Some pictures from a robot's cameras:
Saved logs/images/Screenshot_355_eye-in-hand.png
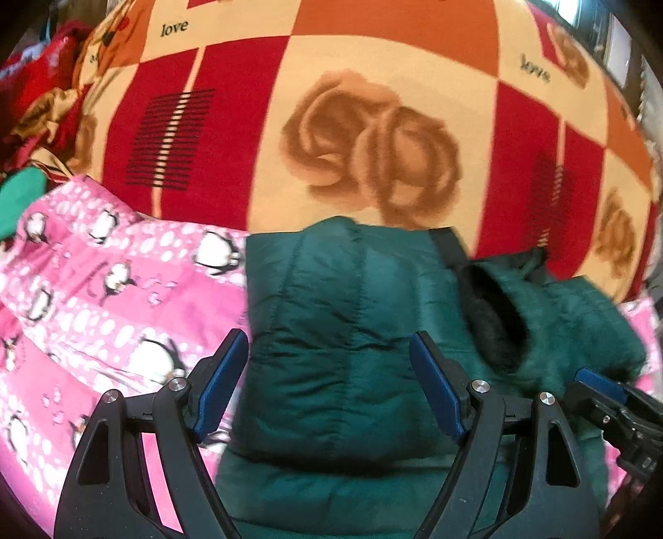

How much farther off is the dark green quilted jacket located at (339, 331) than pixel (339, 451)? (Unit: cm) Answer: Along the optical axis, the dark green quilted jacket located at (339, 331) is offset behind pixel (339, 451) by 4 centimetres.
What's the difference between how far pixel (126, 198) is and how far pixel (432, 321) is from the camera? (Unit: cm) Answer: The depth of pixel (126, 198) exceeds that of pixel (432, 321) by 9 centimetres.
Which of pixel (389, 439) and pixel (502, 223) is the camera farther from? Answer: Between pixel (389, 439) and pixel (502, 223), the one lying at greater depth is pixel (502, 223).
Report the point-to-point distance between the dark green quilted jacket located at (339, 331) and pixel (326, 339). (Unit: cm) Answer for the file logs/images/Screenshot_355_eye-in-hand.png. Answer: The Euclidean distance from the dark green quilted jacket located at (339, 331) to pixel (326, 339) measures 1 centimetre.
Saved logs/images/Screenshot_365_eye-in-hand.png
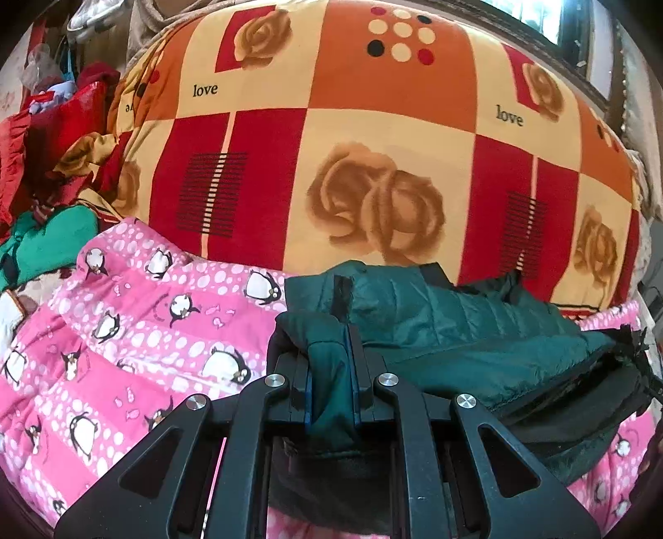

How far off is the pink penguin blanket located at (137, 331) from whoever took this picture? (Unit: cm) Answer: The scene depth at the pink penguin blanket located at (137, 331) is 25 centimetres.
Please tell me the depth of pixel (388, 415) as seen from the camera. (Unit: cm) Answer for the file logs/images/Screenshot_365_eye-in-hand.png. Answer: Pixel (388, 415) appears at a camera distance of 7 centimetres.
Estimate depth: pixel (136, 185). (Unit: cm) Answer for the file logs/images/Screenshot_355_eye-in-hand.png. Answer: Pixel (136, 185) lies at roughly 26 centimetres from the camera.
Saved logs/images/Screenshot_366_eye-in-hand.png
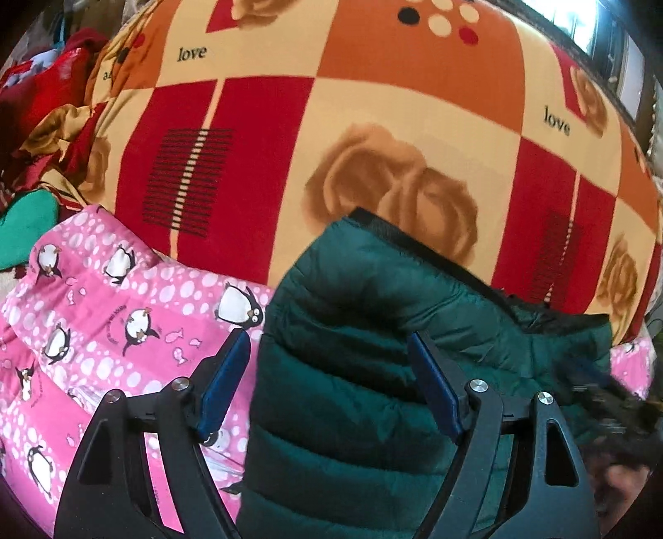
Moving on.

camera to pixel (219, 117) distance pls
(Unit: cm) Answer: In camera coordinates, pixel (219, 117) has a depth of 26 centimetres.
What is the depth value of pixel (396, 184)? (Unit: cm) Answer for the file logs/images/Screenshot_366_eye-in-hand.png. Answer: Seen from the camera, pixel (396, 184) lies at a depth of 25 centimetres.
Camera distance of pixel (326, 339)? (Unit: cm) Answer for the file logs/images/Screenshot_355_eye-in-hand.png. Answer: From the look of it, pixel (326, 339) is 15 centimetres from the camera.
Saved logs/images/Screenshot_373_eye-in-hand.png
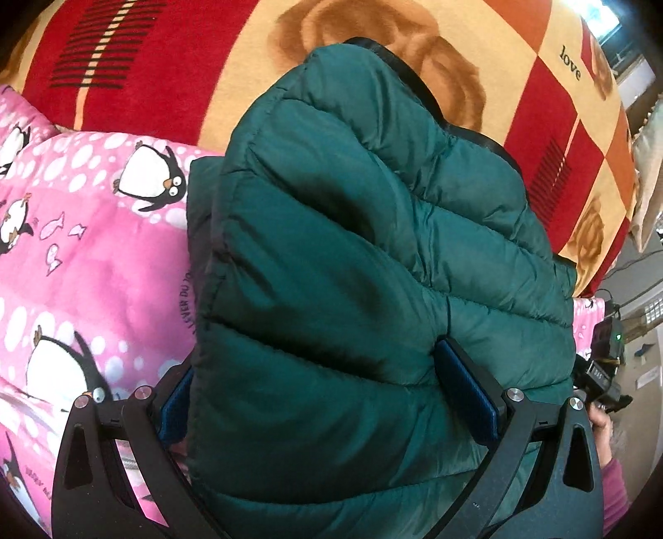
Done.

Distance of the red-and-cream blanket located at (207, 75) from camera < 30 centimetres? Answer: Yes.
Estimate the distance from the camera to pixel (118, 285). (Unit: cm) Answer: The scene depth at pixel (118, 285) is 9 centimetres.
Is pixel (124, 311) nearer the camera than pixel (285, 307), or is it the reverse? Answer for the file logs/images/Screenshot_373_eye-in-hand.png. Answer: Of pixel (124, 311) and pixel (285, 307), the lower depth value goes to pixel (285, 307).
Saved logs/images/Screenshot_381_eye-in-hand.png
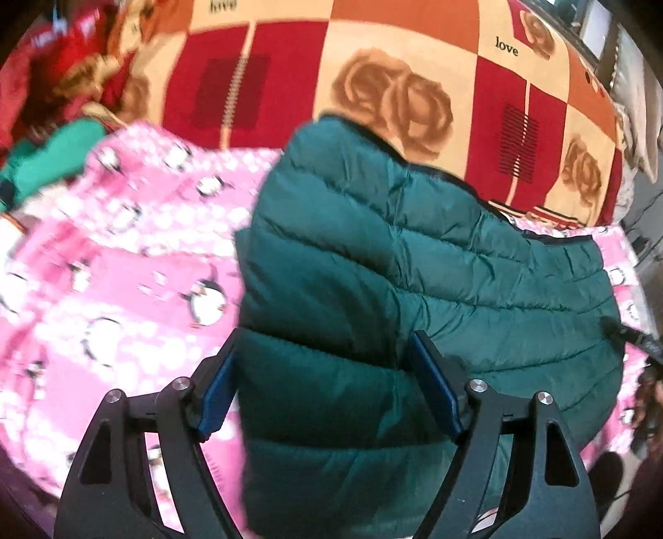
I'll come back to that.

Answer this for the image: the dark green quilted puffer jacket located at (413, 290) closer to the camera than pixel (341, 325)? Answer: No.
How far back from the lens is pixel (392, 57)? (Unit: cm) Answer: Pixel (392, 57) is at a depth of 29 centimetres.
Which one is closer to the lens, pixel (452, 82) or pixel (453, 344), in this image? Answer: Of the two, pixel (452, 82) and pixel (453, 344), the one nearest the camera is pixel (453, 344).
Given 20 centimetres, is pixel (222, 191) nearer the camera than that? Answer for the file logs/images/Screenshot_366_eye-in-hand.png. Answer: No.
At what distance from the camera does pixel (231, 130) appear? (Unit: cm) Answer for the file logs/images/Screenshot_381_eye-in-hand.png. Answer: The photo places pixel (231, 130) at a depth of 34 centimetres.
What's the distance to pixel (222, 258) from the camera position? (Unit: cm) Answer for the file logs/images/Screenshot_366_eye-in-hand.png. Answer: The camera sees pixel (222, 258) at a depth of 28 centimetres.
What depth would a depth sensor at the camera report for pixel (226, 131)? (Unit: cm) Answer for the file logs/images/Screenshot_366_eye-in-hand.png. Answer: The distance from the camera to pixel (226, 131) is 26 centimetres.
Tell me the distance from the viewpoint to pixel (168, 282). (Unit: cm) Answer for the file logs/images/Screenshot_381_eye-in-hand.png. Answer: Seen from the camera, pixel (168, 282) lies at a depth of 20 centimetres.
